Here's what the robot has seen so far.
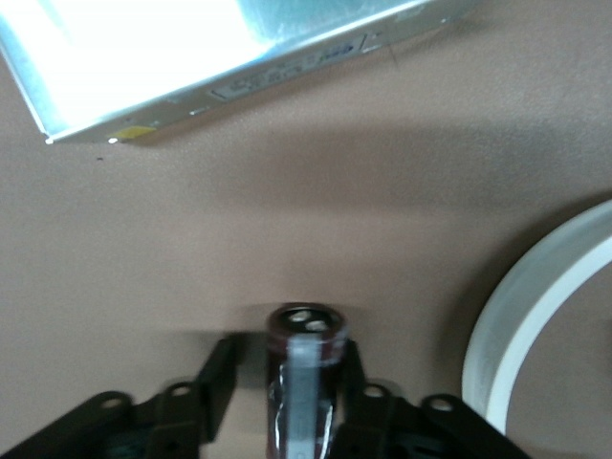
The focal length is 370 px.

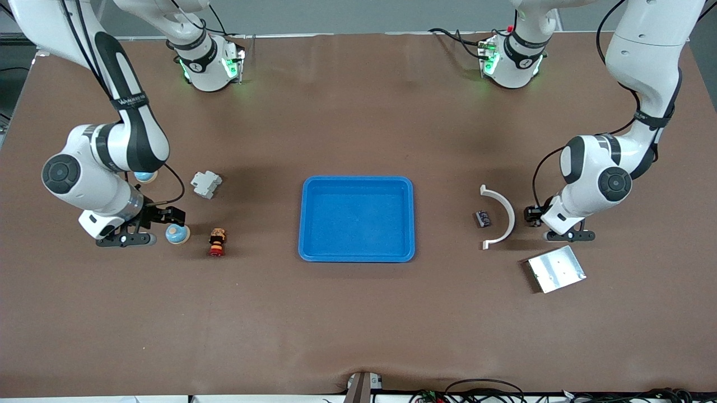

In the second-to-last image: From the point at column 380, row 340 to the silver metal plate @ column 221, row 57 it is 12.1 cm.
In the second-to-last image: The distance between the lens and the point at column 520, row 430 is 16.5 cm.
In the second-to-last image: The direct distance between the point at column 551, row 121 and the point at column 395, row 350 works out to 10.6 cm.
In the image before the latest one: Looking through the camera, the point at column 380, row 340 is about 15.5 cm away.
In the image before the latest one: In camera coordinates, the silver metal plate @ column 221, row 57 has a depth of 9.4 cm.
